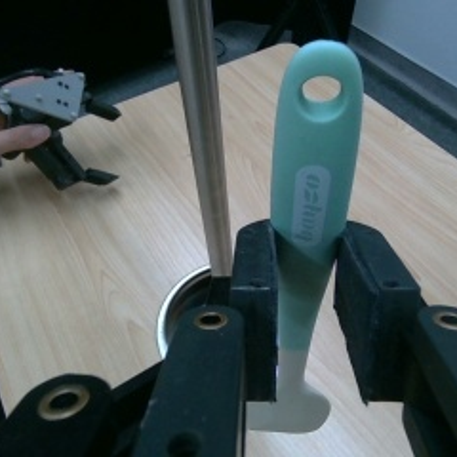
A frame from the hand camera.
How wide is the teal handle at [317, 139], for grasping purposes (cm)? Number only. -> 1.8
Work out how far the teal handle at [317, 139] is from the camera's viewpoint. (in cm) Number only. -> 8.4
